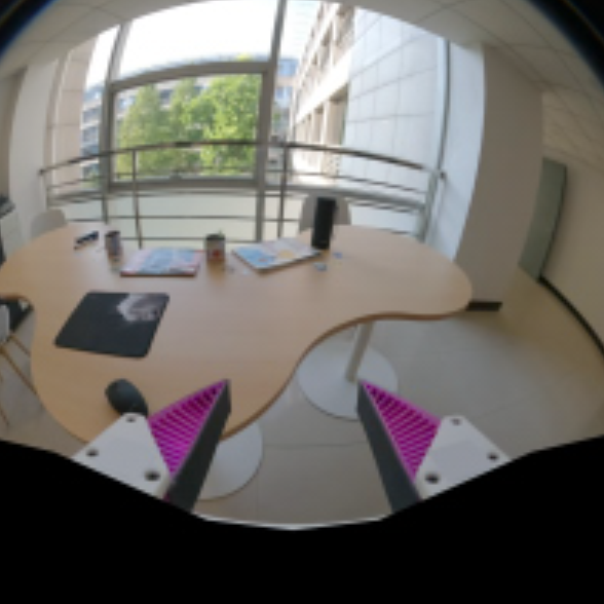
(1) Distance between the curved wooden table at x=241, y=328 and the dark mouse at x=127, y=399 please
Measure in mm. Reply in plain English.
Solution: The curved wooden table at x=241, y=328 and the dark mouse at x=127, y=399 are 320 millimetres apart.
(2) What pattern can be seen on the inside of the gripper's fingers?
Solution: The gripper's fingers have a row of magenta ribs with dark gaps between them.
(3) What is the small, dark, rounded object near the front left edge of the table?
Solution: A computer mouse
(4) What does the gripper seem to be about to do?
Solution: Handle items on a table
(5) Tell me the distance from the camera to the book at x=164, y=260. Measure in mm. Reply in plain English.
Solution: The book at x=164, y=260 lies at roughly 846 millimetres from the camera.
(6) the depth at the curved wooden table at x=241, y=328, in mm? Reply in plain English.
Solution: The curved wooden table at x=241, y=328 has a depth from the camera of 627 millimetres.
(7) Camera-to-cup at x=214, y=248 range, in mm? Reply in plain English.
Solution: The camera is separated from the cup at x=214, y=248 by 844 millimetres.
